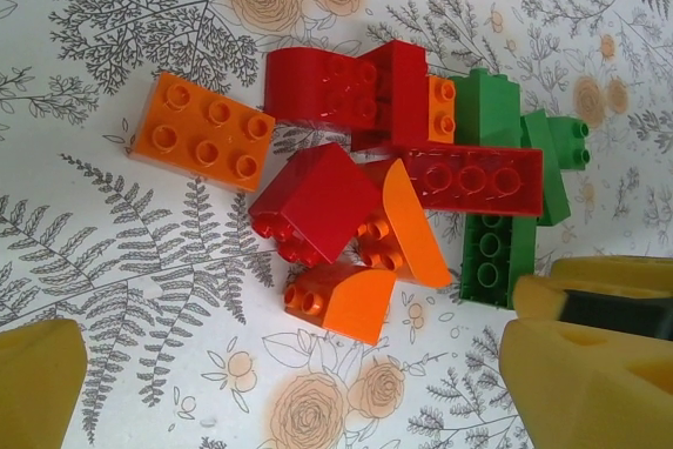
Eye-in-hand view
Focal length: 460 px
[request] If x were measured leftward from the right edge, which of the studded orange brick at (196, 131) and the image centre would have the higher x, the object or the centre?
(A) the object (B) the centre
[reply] A
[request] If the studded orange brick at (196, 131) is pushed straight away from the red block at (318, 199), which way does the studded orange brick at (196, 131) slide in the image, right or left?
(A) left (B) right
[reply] A
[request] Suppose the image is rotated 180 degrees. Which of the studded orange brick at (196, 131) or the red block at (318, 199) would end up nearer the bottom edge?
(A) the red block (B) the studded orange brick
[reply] B
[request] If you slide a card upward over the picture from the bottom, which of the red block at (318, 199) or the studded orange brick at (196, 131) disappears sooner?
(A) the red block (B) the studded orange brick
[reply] A
